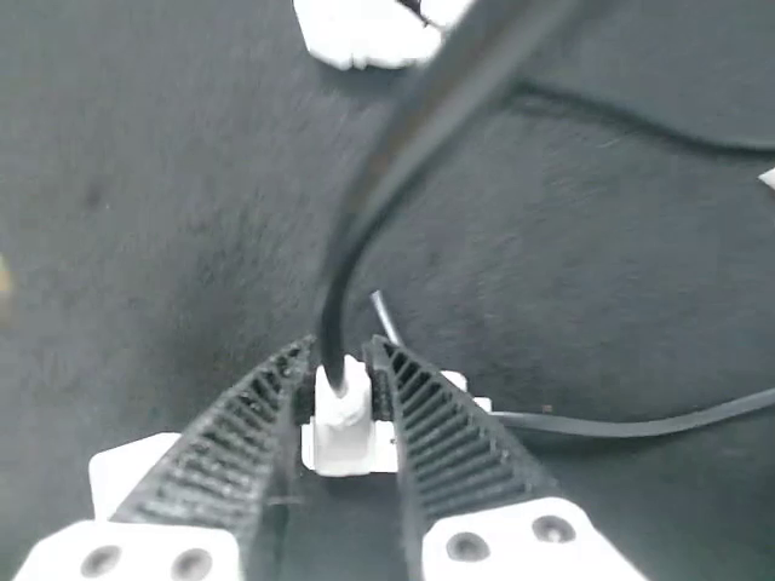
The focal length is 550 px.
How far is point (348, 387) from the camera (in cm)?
11.9
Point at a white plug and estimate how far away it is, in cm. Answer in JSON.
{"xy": [340, 406], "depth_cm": 11.9}
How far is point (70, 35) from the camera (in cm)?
24.5
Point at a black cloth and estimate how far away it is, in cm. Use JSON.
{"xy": [147, 182], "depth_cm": 22.1}
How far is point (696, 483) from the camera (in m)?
0.166
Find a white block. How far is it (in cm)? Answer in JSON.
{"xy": [348, 452], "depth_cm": 12.4}
